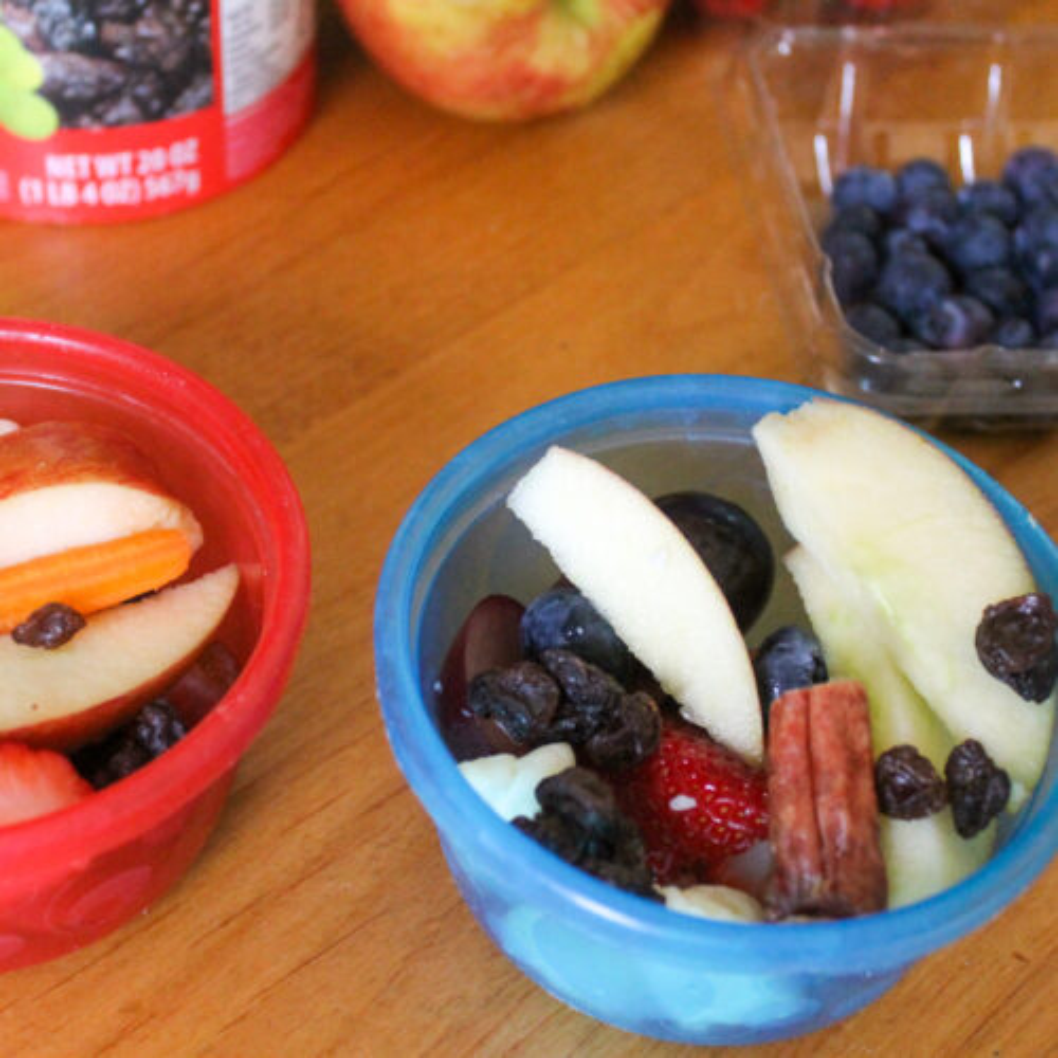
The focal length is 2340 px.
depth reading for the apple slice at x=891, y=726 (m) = 0.338
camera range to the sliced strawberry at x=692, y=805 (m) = 0.331
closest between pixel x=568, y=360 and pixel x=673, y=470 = pixel x=673, y=470
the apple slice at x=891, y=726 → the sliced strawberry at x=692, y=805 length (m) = 0.032
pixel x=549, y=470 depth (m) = 0.352
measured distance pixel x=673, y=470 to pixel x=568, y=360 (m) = 0.074
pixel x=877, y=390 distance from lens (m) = 0.428
